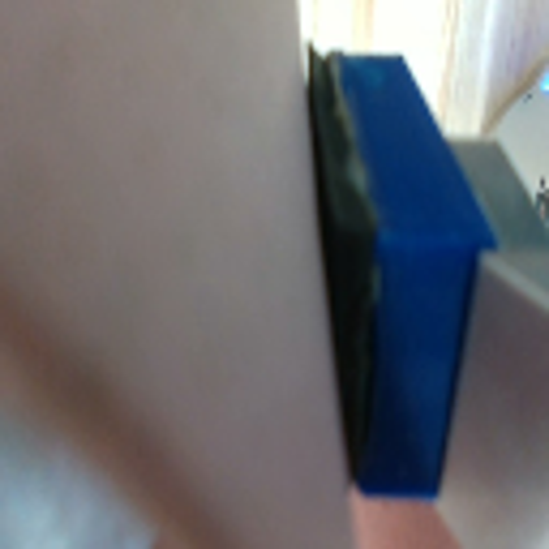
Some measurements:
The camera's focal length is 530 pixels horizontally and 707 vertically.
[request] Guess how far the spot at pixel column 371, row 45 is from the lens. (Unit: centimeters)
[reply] 61.3 cm
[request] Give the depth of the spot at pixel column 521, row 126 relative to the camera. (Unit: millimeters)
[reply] 638 mm
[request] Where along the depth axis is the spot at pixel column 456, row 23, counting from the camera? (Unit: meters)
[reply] 0.610 m
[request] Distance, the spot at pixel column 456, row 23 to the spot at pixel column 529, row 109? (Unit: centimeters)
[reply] 12.0 cm
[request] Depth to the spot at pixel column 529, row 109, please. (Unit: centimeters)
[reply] 63.7 cm
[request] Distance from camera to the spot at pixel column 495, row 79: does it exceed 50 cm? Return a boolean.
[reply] true
